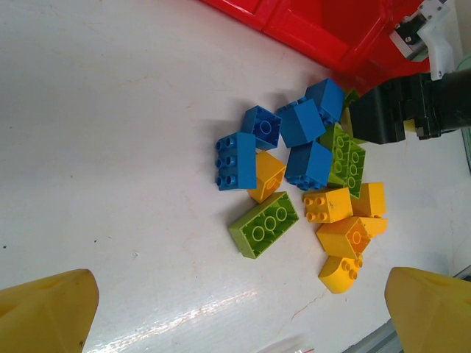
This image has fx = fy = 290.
### If the lime green brick seen at (357, 152) is nudged a bit to the right in the camera view, does the horizontal gap between it and the blue brick seen at (236, 165) shrink?
no

### To push the lime green brick seen at (357, 152) away from the blue brick seen at (236, 165), which side of the lime green brick seen at (357, 152) does my hand go on, right or left, from the camera's view?
left

